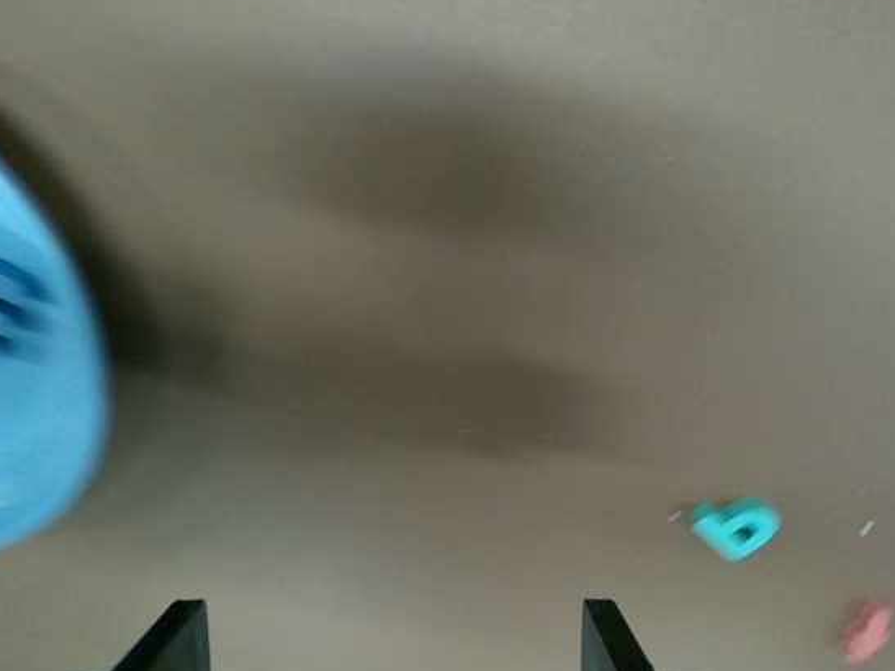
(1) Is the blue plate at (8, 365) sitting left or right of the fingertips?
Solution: left
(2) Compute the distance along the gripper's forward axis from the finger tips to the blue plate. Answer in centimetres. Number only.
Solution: 6.4
